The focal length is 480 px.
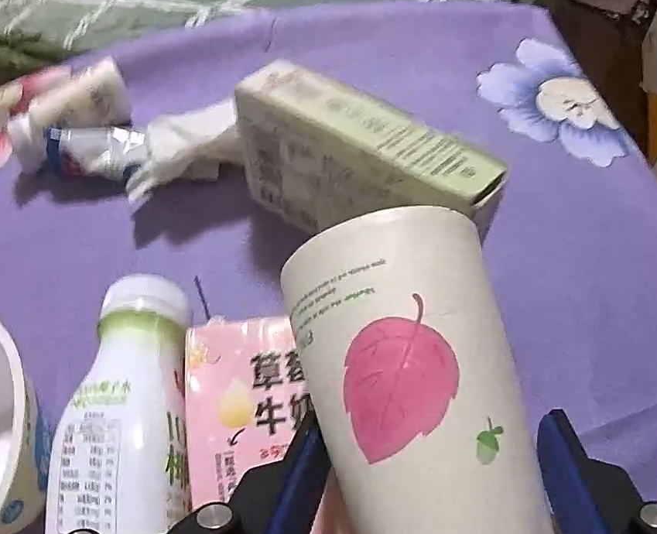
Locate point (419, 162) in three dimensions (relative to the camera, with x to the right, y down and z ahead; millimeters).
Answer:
(30, -36, 160)

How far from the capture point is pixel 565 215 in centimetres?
23.8

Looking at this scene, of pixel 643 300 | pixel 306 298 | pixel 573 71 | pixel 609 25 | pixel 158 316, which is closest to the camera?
pixel 306 298

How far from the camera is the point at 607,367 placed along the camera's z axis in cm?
18.5

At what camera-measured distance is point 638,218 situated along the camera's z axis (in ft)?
0.77

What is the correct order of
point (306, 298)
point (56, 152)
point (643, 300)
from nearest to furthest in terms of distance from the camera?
point (306, 298) → point (643, 300) → point (56, 152)

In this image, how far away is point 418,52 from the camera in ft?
1.07

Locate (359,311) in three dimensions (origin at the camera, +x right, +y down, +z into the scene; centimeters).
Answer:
(0.6, 0.9, 10.0)

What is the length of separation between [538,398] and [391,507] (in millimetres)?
120

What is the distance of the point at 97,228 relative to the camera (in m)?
0.25

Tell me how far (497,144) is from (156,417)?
0.24 metres

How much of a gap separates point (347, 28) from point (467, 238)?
284 millimetres

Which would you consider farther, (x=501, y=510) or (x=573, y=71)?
(x=573, y=71)

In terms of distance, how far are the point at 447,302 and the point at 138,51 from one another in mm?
333

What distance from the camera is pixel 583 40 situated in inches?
75.80

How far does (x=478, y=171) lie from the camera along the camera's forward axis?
15.8cm

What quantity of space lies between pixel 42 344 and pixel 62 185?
11.4 cm

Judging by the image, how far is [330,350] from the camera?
4.02 inches

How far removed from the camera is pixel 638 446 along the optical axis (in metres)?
0.16

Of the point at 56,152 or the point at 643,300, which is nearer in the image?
the point at 643,300

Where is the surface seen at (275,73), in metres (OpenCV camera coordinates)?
(-0.026, -0.085, 0.198)

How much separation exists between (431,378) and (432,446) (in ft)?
0.04

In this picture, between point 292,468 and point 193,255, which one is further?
point 193,255
